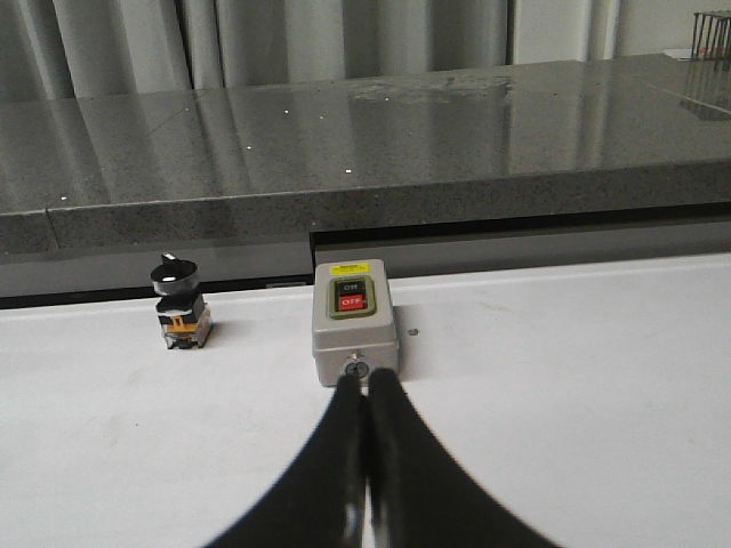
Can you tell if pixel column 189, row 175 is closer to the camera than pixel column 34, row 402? No
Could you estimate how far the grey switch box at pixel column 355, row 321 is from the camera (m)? 0.381 m
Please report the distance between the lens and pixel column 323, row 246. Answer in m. 0.527 m
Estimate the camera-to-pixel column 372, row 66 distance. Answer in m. 1.080 m
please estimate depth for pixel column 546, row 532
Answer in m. 0.285 m
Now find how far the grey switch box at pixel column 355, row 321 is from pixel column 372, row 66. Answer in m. 0.812 m
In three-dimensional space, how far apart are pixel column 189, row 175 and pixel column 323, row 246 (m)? 0.154 m
